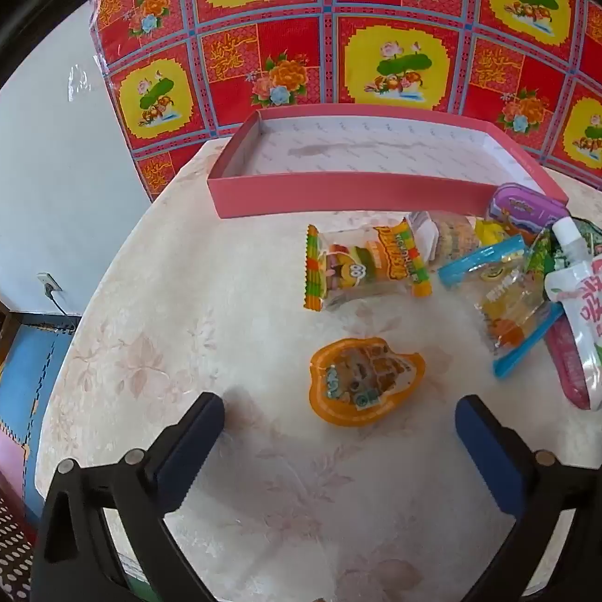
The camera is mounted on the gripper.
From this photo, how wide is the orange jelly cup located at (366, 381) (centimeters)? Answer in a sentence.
The breadth of the orange jelly cup located at (366, 381) is about 4.4 cm.
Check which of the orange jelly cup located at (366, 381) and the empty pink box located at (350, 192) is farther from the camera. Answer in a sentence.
Of the orange jelly cup located at (366, 381) and the empty pink box located at (350, 192), the more distant from the viewpoint is the empty pink box.
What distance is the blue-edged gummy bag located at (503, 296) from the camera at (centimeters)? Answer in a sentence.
The range from the camera to the blue-edged gummy bag located at (503, 296) is 12.1 cm.
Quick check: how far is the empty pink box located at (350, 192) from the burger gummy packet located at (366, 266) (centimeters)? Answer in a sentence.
The distance separating the empty pink box located at (350, 192) and the burger gummy packet located at (366, 266) is roughly 7.1 cm.
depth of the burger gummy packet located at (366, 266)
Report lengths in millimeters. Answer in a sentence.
Measured from the camera, the burger gummy packet located at (366, 266) is 130 mm away.
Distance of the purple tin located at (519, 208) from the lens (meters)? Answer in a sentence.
The purple tin located at (519, 208) appears at a camera distance of 0.140 m.
